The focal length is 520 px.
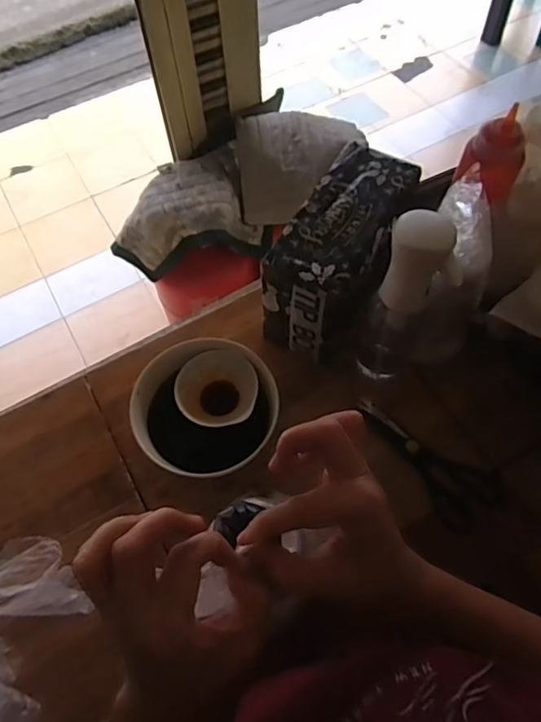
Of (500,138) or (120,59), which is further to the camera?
(120,59)

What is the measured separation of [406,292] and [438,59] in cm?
234.5

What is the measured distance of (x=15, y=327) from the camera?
5.606 feet

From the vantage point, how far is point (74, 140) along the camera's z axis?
2.128m

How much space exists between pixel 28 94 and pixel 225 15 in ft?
5.190

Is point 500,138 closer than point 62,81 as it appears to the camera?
Yes

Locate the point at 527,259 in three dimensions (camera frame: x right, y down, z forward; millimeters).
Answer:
(317, -125, 638)

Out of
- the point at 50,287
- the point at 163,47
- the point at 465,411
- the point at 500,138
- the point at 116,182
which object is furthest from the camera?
the point at 116,182

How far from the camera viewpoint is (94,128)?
84.98 inches

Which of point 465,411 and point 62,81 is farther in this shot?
point 62,81

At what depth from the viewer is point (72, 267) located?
5.912 feet

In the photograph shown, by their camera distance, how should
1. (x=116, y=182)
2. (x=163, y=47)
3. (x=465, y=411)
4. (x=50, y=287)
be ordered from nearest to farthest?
(x=465, y=411) < (x=163, y=47) < (x=50, y=287) < (x=116, y=182)

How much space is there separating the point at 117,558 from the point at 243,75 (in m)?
1.254

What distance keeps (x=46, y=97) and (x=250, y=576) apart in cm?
252.9

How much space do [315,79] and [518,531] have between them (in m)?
2.102

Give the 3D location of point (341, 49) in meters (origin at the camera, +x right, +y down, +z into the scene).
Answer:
(0.329, -1.440, 2.391)

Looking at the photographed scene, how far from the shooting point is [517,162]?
0.621m

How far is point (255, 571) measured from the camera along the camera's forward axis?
0.309m

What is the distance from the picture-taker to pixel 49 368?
1664mm

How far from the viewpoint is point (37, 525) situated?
0.628 meters

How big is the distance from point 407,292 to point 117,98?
7.089 feet

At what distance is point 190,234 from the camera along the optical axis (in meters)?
1.233

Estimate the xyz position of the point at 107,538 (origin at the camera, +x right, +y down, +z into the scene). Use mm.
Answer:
(-87, 94, 275)
